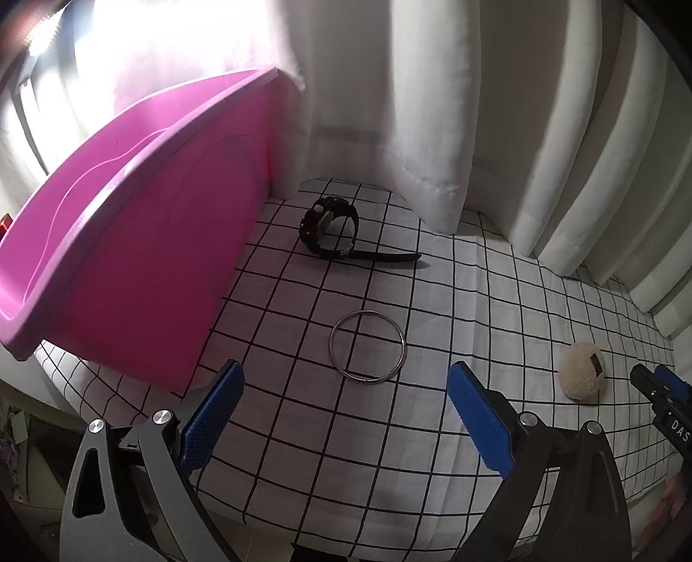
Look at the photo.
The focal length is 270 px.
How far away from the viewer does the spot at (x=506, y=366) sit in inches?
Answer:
9.1
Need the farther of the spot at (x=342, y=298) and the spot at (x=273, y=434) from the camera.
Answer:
spot at (x=342, y=298)
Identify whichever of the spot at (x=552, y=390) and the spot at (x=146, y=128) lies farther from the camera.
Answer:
spot at (x=146, y=128)
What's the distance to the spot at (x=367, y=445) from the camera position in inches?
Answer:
7.6
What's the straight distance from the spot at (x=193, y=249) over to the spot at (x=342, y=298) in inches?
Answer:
6.0
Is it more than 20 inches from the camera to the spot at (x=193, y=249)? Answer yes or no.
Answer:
No.
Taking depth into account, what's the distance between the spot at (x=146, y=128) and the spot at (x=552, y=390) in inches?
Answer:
25.3
